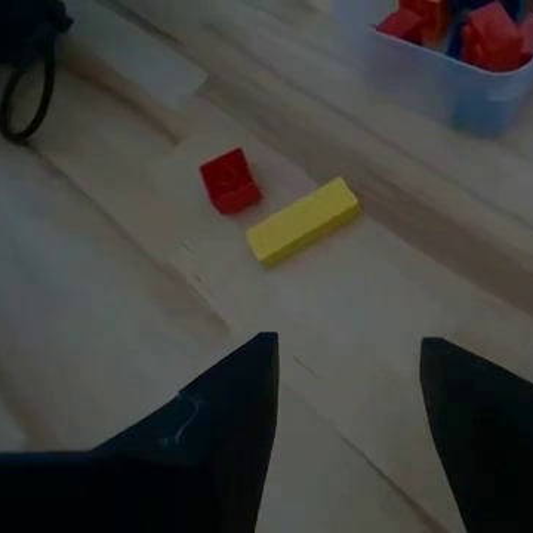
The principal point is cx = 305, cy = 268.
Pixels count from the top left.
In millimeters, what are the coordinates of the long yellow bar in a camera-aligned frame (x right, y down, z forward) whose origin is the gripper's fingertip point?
-14, -48, 193

